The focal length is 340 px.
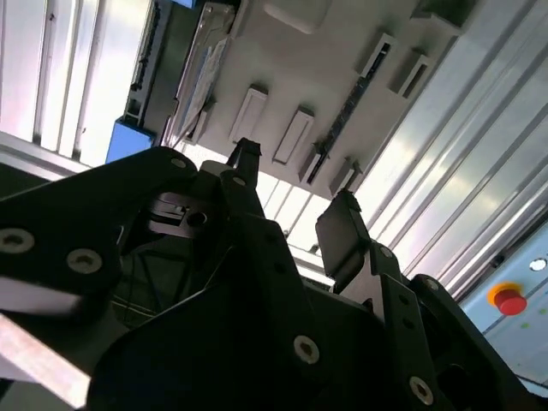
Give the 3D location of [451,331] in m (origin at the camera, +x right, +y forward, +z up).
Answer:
(0.053, 0.100, -0.038)

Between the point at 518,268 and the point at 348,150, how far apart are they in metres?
0.240

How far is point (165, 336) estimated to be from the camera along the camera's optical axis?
63 mm

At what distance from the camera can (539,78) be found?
0.990ft

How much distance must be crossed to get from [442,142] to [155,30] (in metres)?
0.286

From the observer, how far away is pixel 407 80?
0.907ft

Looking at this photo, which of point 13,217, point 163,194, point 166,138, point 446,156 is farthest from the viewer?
point 446,156

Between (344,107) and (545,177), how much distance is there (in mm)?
230

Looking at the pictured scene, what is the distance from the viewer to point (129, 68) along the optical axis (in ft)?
1.003

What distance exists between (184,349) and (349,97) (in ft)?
0.934

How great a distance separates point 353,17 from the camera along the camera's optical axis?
275mm

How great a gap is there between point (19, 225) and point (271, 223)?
0.057 metres

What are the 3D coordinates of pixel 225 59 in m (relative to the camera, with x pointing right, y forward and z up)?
(-0.040, 0.291, 0.124)

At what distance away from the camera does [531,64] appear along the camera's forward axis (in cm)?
29.6

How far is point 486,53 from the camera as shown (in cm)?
29.3

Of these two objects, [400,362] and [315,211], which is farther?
[315,211]

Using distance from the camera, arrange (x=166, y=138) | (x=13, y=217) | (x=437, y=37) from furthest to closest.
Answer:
(x=437, y=37) → (x=166, y=138) → (x=13, y=217)

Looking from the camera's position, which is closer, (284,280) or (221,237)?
(284,280)

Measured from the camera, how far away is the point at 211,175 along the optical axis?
0.374 ft

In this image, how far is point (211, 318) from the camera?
72 mm

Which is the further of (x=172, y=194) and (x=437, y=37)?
(x=437, y=37)

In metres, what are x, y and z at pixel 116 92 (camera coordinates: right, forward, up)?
(-0.147, 0.317, 0.104)

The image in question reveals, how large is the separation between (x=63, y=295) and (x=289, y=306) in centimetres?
4.1
